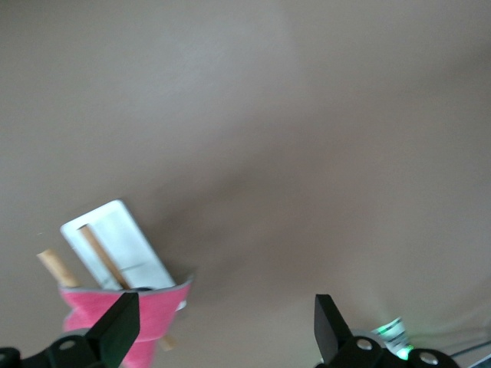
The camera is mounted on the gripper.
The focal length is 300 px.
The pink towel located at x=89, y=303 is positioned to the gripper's left.
